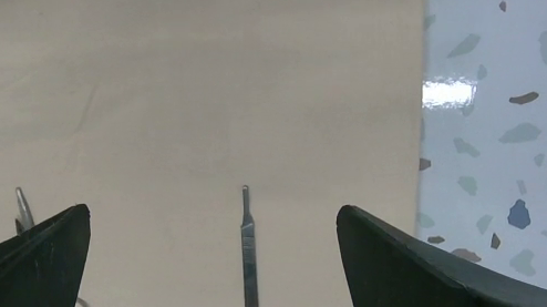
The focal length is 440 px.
From the hand's current position, the thin pointed silver instrument at column 248, row 223 is to the right.
